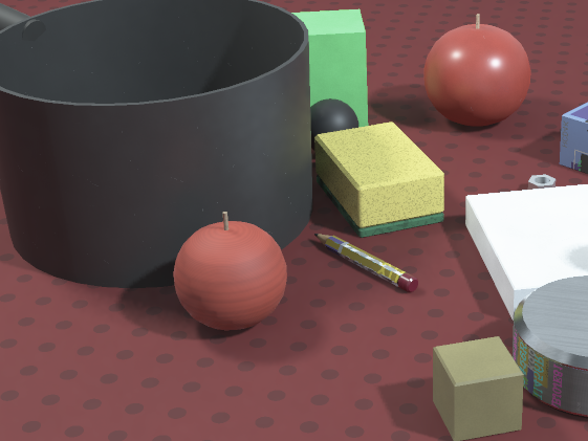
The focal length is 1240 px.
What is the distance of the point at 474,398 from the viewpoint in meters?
0.566

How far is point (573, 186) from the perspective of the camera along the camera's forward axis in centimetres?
75.8

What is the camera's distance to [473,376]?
1.852ft

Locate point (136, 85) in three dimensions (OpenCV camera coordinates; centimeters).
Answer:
(-10.9, -9.4, 86.4)

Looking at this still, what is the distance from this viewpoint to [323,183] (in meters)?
0.816

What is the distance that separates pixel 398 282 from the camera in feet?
2.288

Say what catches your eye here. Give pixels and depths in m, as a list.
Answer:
- box (573, 237): 0.701 m
- sponge (379, 179): 0.750 m
- block (477, 389): 0.564 m
- pot (143, 157): 0.679 m

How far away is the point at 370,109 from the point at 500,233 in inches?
10.01

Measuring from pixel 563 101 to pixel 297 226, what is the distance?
0.933ft

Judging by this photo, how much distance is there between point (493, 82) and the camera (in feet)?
2.813

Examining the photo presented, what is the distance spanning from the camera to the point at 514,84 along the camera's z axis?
864 mm

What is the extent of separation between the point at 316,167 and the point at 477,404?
0.293m

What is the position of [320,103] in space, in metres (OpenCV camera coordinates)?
(0.018, -0.081, 0.853)

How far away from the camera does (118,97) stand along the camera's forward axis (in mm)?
863

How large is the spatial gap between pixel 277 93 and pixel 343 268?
110mm
